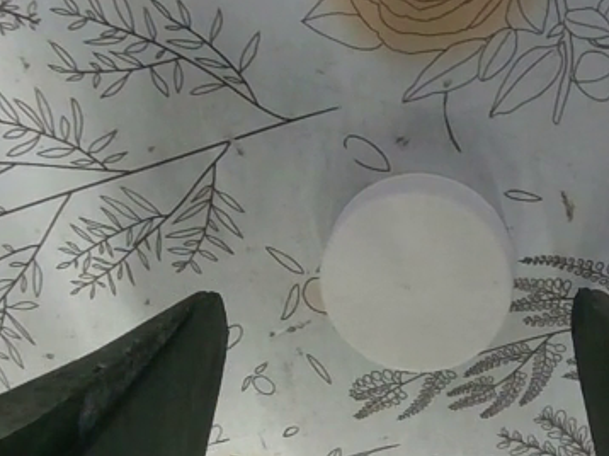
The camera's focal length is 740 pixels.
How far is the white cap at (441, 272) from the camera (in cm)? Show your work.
Actual size: about 3.8 cm
Edges: (318, 272), (512, 272)
Apparent size = 512 - 318 = 194 px
Depth = focal length * actual size / apparent size = 740 * 3.8 / 194 = 14.5 cm
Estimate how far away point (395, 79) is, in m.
0.14
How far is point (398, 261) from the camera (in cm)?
14.1
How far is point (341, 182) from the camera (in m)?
0.15
